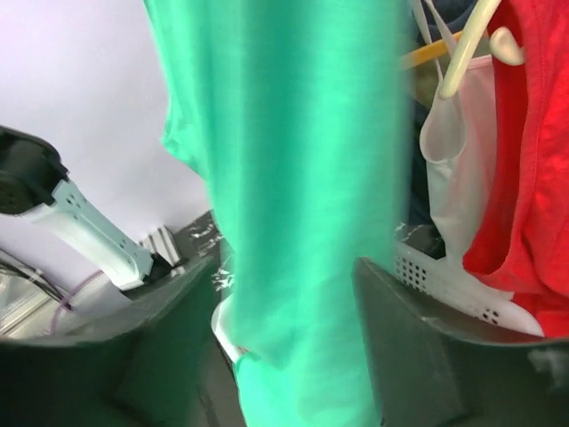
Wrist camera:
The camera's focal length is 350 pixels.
**Which is the closer of the two, the spot at pixel (50, 413) or the spot at pixel (344, 157)?**
The spot at pixel (50, 413)

**Which is the closer of the two, the spot at pixel (63, 305) or the spot at pixel (141, 406)?**
The spot at pixel (141, 406)

**Which is the closer of the two, the spot at pixel (44, 202) or the spot at pixel (555, 191)?**
The spot at pixel (555, 191)

